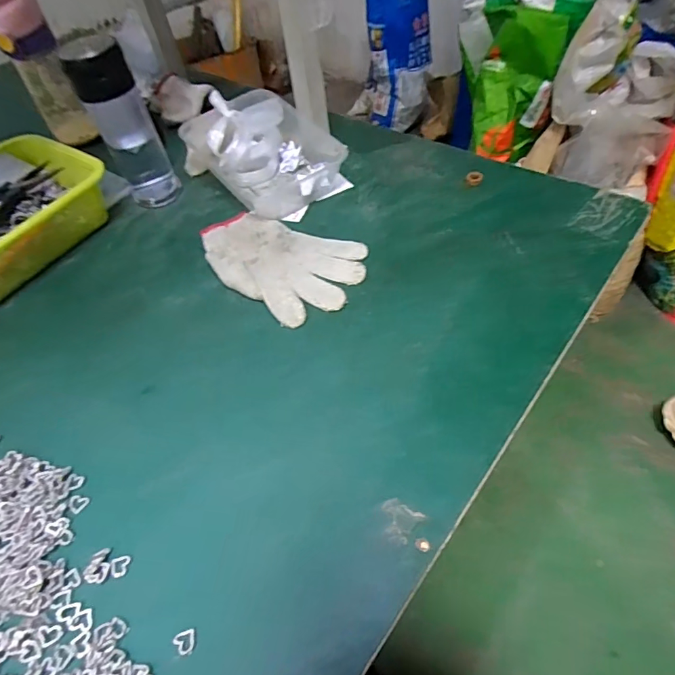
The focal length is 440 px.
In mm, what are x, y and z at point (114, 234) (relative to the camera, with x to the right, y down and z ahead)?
(-290, -132, 596)

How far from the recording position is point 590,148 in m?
1.130

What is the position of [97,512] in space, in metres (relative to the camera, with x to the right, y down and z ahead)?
(-0.204, 0.149, 0.369)

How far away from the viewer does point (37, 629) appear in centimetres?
31.4

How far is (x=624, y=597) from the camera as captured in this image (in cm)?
89.7

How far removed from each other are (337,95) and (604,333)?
1578 mm

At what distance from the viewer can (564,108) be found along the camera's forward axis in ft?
3.833

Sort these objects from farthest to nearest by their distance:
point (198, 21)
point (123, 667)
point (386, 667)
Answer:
point (198, 21)
point (386, 667)
point (123, 667)

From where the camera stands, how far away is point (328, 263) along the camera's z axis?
51.4 centimetres

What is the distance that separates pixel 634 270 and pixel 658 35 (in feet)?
2.023

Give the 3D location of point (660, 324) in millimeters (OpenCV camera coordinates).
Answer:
(924, -32, 1262)

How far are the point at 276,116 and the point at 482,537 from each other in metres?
0.890

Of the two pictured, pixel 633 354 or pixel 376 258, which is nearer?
pixel 376 258

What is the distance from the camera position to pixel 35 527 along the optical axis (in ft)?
1.186

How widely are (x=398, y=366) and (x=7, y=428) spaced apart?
1.244 ft

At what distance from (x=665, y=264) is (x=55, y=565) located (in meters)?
1.533

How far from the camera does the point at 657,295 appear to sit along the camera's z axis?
132.5 centimetres

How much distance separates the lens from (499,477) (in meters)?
0.981

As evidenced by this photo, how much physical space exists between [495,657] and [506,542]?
0.223 meters

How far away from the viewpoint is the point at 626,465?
104.7 centimetres

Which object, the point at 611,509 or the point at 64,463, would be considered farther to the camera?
the point at 611,509

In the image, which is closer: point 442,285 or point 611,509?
point 442,285

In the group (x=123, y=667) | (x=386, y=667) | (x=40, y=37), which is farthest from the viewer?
(x=40, y=37)
